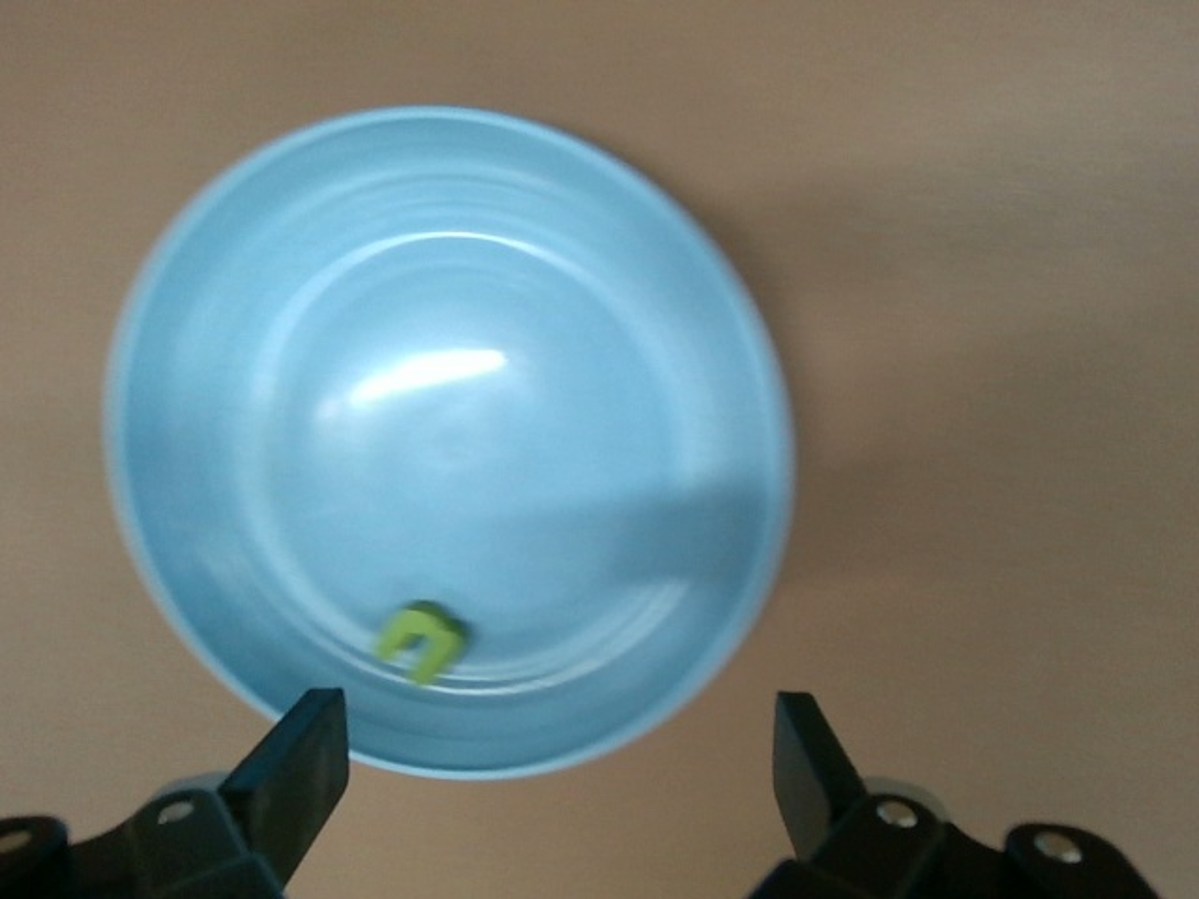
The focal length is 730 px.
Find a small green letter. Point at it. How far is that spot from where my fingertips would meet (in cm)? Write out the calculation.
Where the fingertips would meet: pixel (559, 732), depth ≈ 16.4 cm
Small green letter: pixel (416, 633), depth ≈ 24.0 cm
Ahead = object depth − fingertip depth = 24.0 − 16.4 = 7.6 cm
Right of the fingertips ≈ -5.2 cm
Down from the fingertips ≈ -0.4 cm
Straight-line distance = √(ahead² + right² + down²) = √(7.6² + (-5.2)² + (-0.4)²) = 9.2 cm
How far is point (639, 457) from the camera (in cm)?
22.5
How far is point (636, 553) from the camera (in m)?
0.231
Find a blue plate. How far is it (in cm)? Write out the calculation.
Position in the image: (450, 338)
Edge pixels: (133, 289), (767, 593)
Apparent size = √((767 − 133)² + (593 − 289)²) = 703 px
Real size ≈ 19.9 cm
Depth = focal length × real size ÷ apparent size = 730 × 19.9 ÷ 703 = 20.7 cm
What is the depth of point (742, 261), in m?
0.217
